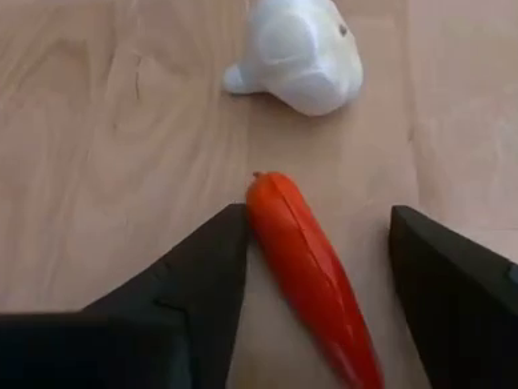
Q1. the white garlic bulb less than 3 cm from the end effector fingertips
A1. No.

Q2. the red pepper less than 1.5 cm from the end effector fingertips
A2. No.

